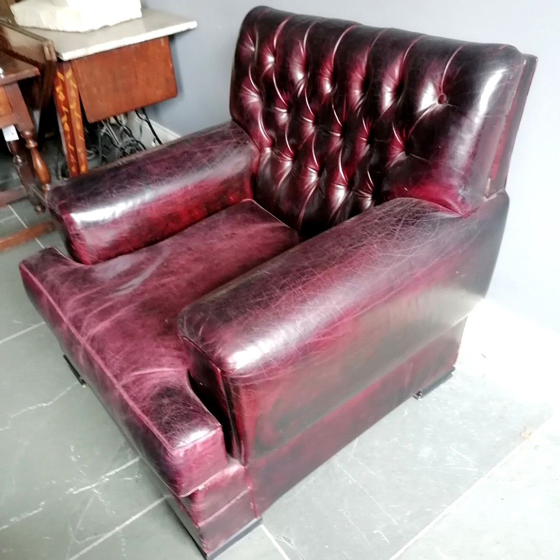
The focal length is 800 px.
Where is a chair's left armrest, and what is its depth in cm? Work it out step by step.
Position in the image: (336, 316)
Endpoints: (201, 394), (506, 212)
Size in the image = sqrt((506 - 201)**2 + (394 - 212)**2) = 355 px
Actual size ~ 67.4 cm
Distance = focal length * actual size / size in the image = 800 * 67.4 / 355 = 151.9 cm
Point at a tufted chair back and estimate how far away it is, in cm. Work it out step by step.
Position in the image: (371, 114)
Endpoints: (230, 106), (517, 126)
Size in the image = sqrt((517 - 230)**2 + (126 - 106)**2) = 288 px
Actual size ~ 63.7 cm
Distance = focal length * actual size / size in the image = 800 * 63.7 / 288 = 176.9 cm
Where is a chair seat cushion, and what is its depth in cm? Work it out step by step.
Position in the image: (145, 330)
Endpoints: (143, 456), (172, 236)
Size in the image = sqrt((172 - 143)**2 + (456 - 236)**2) = 222 px
Actual size ~ 48.5 cm
Distance = focal length * actual size / size in the image = 800 * 48.5 / 222 = 174.8 cm
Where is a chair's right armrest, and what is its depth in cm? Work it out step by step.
Position in the image: (154, 193)
Endpoints: (62, 232), (257, 149)
Size in the image = sqrt((257 - 62)**2 + (232 - 149)**2) = 212 px
Actual size ~ 51.6 cm
Distance = focal length * actual size / size in the image = 800 * 51.6 / 212 = 194.7 cm
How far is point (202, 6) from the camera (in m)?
2.52
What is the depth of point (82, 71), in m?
2.48
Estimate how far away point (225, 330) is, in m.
1.43
